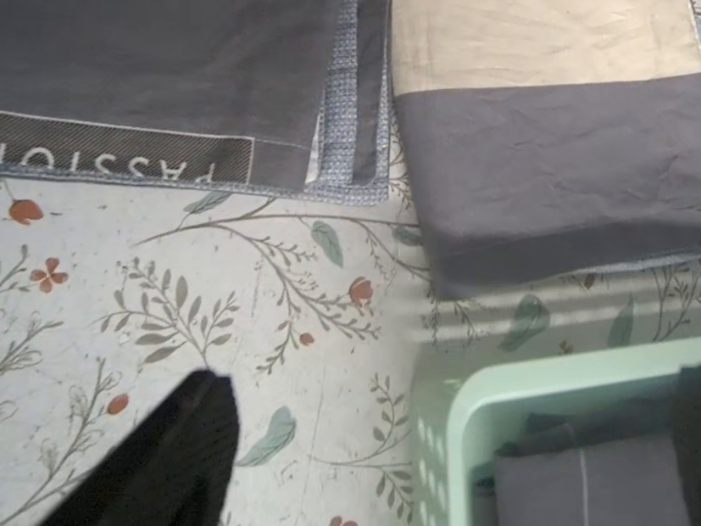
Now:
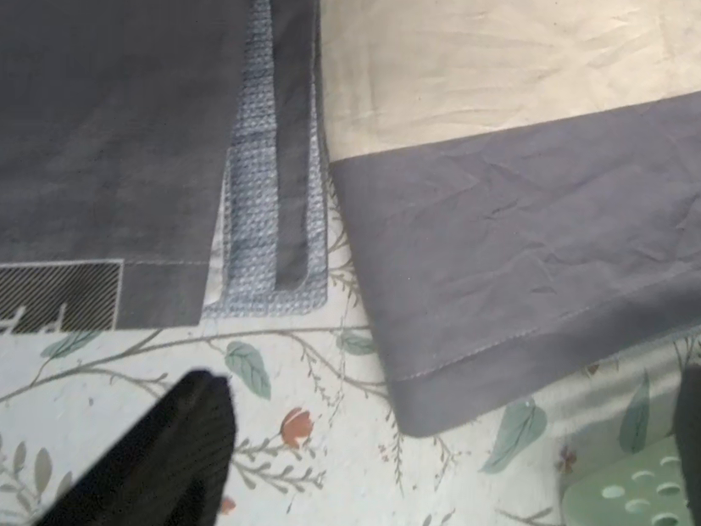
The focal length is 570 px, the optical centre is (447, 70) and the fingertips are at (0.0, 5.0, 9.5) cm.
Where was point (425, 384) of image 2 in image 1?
[459, 261]
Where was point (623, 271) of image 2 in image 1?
[615, 203]
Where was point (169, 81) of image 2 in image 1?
[287, 20]
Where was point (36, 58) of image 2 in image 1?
out of view
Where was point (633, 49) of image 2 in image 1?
[629, 38]
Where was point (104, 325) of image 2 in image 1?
[241, 180]
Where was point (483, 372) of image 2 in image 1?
[504, 259]
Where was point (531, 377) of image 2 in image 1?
[541, 269]
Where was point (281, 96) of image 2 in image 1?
[362, 43]
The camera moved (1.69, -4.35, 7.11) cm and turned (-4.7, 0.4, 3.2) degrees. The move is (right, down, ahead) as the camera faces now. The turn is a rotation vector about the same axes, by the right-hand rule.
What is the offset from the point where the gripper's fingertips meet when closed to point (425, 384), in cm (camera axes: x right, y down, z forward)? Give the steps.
In image 1: (459, 261)
Lens distortion: small
With the camera's turn undone = (459, 261) rotated by (4.7, -0.4, -3.2) degrees = (464, 209)
Parallax in y = 209 - 384 = -175 px
Pixels from centre = 209 - 70 = 139 px
Depth = (focal length × move down - pixels from centre × move ahead) / parallax = (570 × (-4.35) - 139 × 7.11) / (-175) = (-2479.5 - 988.29) / (-175) = -3467.79 / (-175) = 19.8 cm
Right of the camera ≈ -0.8 cm
Down from the camera ≈ 10.2 cm
From the fingertips = (right, down, depth) - fingertips = (-0.8, 10.2, 19.8) - (0.0, 5.0, 9.5) = (-0.8, 5.2, 10.3) cm
Between the fingers? no
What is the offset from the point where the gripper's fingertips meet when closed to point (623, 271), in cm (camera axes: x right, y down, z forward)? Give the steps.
In image 1: (615, 203)
Lens distortion: small
With the camera's turn undone = (615, 203) rotated by (4.7, -0.4, -3.2) degrees = (614, 145)
Parallax in y = 145 - 271 = -126 px
Pixels from centre = 145 - 70 = 75 px
Depth = (focal length × move down - pixels from centre × move ahead) / parallax = (570 × (-4.35) - 75 × 7.11) / (-126) = (-2479.5 - 533.25) / (-126) = -3012.75 / (-126) = 23.9 cm
Right of the camera ≈ 7.4 cm
Down from the camera ≈ 7.9 cm
From the fingertips = (right, down, depth) - fingertips = (7.4, 7.9, 23.9) - (0.0, 5.0, 9.5) = (7.4, 2.9, 14.4) cm
Between the fingers? no
